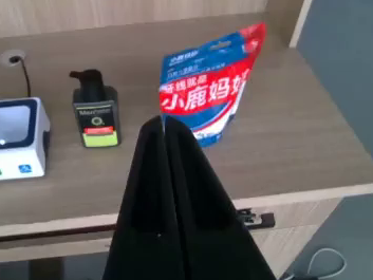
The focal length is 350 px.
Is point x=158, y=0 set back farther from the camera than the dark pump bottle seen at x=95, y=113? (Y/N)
Y
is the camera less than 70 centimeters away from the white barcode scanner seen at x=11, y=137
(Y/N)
Y
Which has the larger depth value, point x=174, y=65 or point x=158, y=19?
Point x=158, y=19
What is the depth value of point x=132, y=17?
77.3 centimeters
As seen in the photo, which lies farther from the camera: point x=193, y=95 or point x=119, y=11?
Point x=119, y=11
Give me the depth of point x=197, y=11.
80.4 centimeters
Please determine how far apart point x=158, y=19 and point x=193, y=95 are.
38.8 centimeters
